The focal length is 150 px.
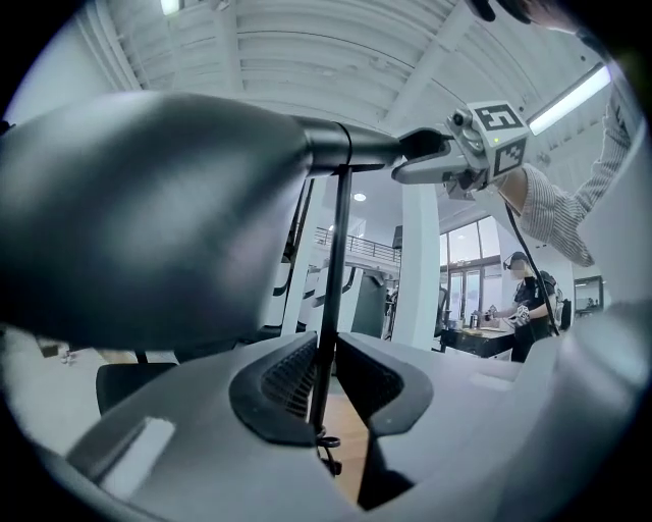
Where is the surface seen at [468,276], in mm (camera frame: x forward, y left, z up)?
(5316, -6161, -797)

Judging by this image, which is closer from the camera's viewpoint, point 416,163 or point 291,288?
point 416,163

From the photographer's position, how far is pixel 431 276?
1039 mm

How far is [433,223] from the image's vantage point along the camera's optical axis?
1143 millimetres

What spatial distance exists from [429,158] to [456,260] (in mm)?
8463

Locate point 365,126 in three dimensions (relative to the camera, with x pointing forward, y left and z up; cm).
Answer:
(128.7, -39.7, 136.9)

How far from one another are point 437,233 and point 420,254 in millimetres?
296

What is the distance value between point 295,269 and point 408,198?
48.39 inches

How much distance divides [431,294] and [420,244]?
0.391 metres

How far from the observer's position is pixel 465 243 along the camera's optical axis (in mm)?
5751

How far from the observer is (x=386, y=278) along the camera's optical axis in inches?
58.69

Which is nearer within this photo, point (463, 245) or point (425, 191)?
point (425, 191)

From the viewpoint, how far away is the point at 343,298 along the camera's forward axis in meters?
1.365

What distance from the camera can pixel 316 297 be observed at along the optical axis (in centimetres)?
144.3

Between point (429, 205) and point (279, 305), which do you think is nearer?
point (429, 205)

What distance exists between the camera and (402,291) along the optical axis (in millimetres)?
1167

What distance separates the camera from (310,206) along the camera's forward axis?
120.0 centimetres
